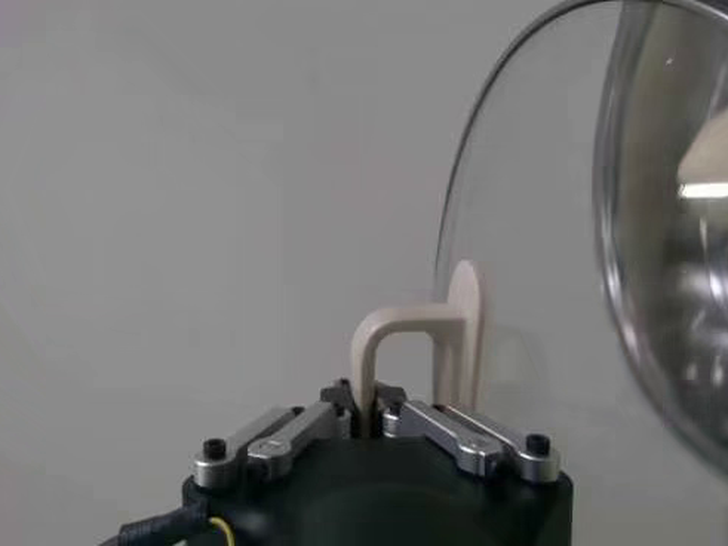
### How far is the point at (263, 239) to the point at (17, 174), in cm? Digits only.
34.5

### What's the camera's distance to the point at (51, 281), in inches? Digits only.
23.9

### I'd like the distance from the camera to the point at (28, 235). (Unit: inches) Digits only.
23.8

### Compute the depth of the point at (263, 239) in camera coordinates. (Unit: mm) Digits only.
566

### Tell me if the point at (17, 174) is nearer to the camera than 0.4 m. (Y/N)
N

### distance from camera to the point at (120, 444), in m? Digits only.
0.605

